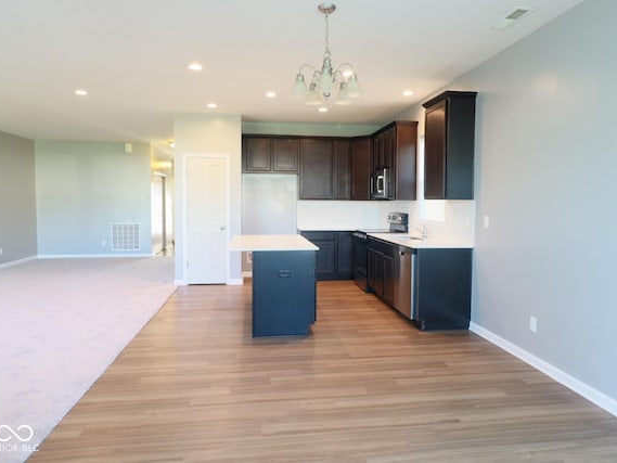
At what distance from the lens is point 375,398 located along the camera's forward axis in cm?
271

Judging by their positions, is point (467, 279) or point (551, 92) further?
point (467, 279)

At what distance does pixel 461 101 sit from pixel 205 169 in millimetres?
3929

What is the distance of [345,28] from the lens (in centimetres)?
326

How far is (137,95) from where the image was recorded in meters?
5.35

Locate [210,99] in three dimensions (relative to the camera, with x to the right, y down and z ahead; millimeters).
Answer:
(-1272, -1731, 5491)

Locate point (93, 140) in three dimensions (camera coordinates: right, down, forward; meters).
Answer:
(-4.67, -1.99, 9.24)

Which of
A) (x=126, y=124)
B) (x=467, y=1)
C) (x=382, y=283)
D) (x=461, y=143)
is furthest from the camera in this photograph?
(x=126, y=124)

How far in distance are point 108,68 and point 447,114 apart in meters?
3.45

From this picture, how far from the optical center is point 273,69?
169 inches

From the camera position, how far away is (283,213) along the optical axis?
7.29m

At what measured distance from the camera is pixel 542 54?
315 cm

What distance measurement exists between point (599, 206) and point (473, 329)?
193 centimetres

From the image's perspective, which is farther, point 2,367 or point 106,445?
point 2,367

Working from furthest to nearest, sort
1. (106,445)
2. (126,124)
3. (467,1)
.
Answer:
(126,124) → (467,1) → (106,445)

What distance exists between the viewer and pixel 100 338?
394cm

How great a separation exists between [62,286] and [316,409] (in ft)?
17.3

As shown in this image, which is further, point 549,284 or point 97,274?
point 97,274

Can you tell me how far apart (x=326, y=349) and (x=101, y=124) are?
235 inches

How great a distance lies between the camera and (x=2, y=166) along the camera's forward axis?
814 centimetres

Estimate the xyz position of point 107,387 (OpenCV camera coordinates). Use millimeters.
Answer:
(-1374, 1072, 2907)

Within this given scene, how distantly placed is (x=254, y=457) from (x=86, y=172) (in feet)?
29.5

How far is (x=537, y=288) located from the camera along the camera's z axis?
126 inches
